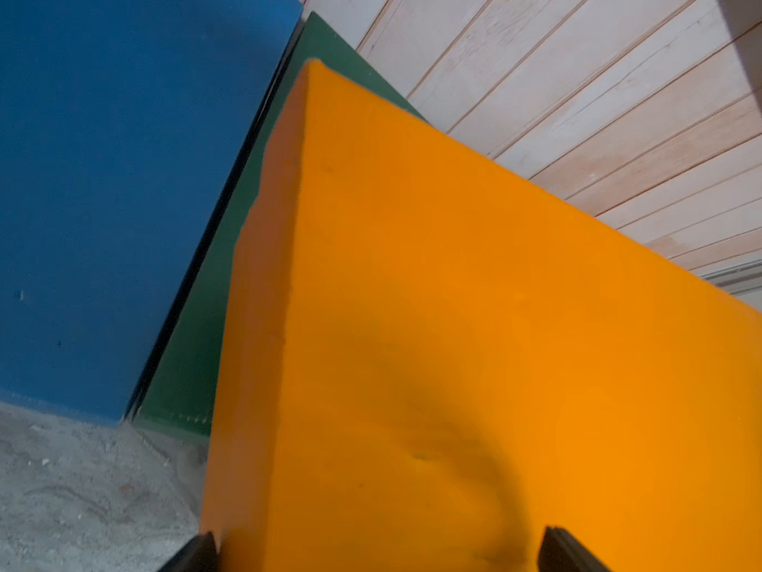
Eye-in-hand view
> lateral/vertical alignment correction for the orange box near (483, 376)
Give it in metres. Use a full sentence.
Before approaching the orange box near (483, 376), the arm must first move 0.03 m right and 0.03 m up.
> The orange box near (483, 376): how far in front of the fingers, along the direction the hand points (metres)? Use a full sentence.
Measured along the approach axis, the fingertips are short of the orange box near (483, 376) by 0.02 m.
